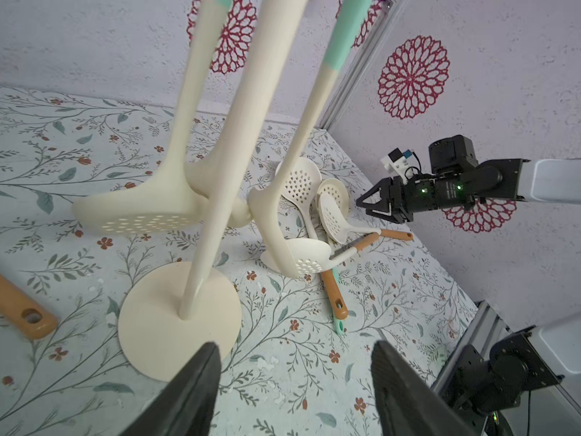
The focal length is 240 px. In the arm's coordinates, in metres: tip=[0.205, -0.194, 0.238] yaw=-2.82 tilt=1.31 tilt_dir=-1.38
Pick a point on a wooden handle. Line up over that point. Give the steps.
Wooden handle: at (17, 312)
Spot straight below the gripper: (196, 435)
Error right in the picture ~ -0.187 m
Error up in the picture ~ 0.070 m
Picture right, in the arm's axes = (cos(yaw), sin(yaw)) = (cos(-2.82), sin(-2.82)) = (-0.949, -0.316)
Picture up, in the arm's axes = (-sin(yaw), cos(yaw)) = (0.316, -0.949)
Move = error right * picture right + error up * picture up = -0.187 * (-0.949, -0.316) + 0.070 * (0.316, -0.949) = (0.200, -0.007) m
Goal = tip + move = (0.205, -0.194) + (0.200, -0.007) = (0.405, -0.201) m
Distance to move = sqrt(0.200**2 + (-0.007)**2) = 0.200 m
Lined up before moving (within 0.02 m)? 0.200 >= 0.02, so no
